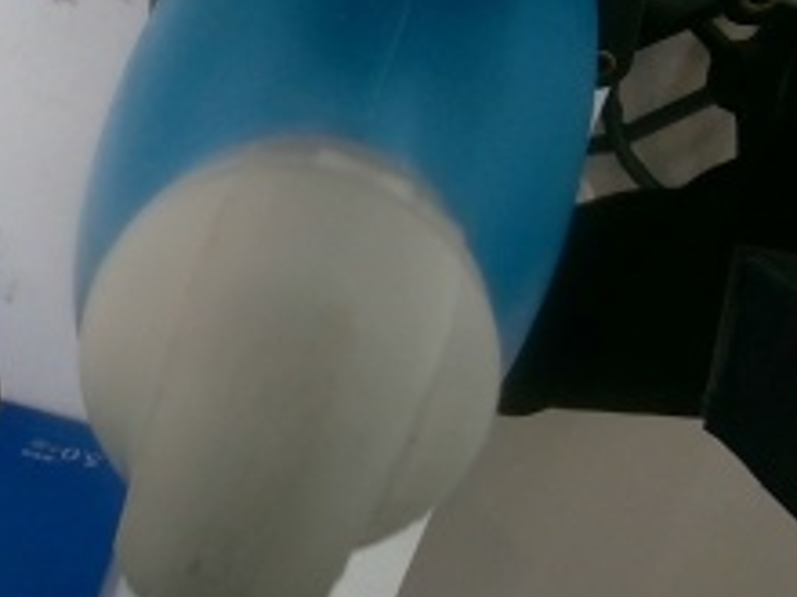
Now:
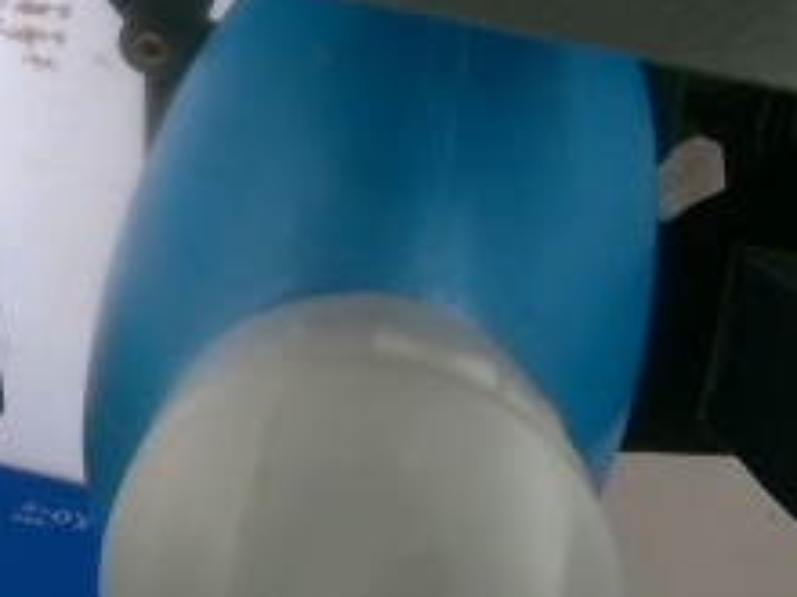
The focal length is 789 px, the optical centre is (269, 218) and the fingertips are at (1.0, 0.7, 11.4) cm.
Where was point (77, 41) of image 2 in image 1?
out of view
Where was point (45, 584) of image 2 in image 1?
[58, 526]
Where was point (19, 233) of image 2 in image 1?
[33, 169]
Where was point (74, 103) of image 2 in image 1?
[91, 39]
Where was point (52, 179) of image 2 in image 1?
[67, 116]
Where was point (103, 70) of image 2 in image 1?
[122, 5]
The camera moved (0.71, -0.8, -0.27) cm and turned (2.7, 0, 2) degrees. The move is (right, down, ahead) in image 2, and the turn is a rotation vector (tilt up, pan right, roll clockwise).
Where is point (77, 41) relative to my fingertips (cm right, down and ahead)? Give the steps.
Same point in image 1: out of view, so can't triangulate
Depth ≈ 33.4 cm
Right of the camera = (x - centre x) * depth / focal length = (77 - 269) * 33.4 / 789 = -8.1 cm
Down from the camera = (y - centre y) * depth / focal length = (41 - 218) * 33.4 / 789 = -7.5 cm
From the fingertips = (right, down, depth) - fingertips = (-8.1, -7.5, 33.4) - (1.0, 0.7, 11.4) = (-9.1, -8.2, 22.0) cm
Is that point where the fingertips would close? no
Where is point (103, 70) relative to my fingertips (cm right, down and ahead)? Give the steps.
Same point in image 1: (122, 5)
Lens distortion: small
With the camera's turn undone = (122, 5) rotated by (-2.7, 0, -2) degrees = (117, 50)
Disparity in y = 50 - 70 = -20 px
Pixels from centre = 50 - 218 = -168 px
Depth = (focal length * move down - pixels from centre * move ahead) / disparity = (789 * (-0.8) - (-168) * (-0.27)) / (-20) = (-631.2 - 45.36) / (-20) = -676.56 / (-20) = 33.8 cm
Right of the camera = (x - centre x) * depth / focal length = (103 - 269) * 33.8 / 789 = -7.1 cm
Down from the camera = (y - centre y) * depth / focal length = (70 - 218) * 33.8 / 789 = -6.3 cm
From the fingertips = (right, down, depth) - fingertips = (-7.1, -6.3, 33.8) - (1.0, 0.7, 11.4) = (-8.1, -7.0, 22.4) cm
Is that point where the fingertips would close? no
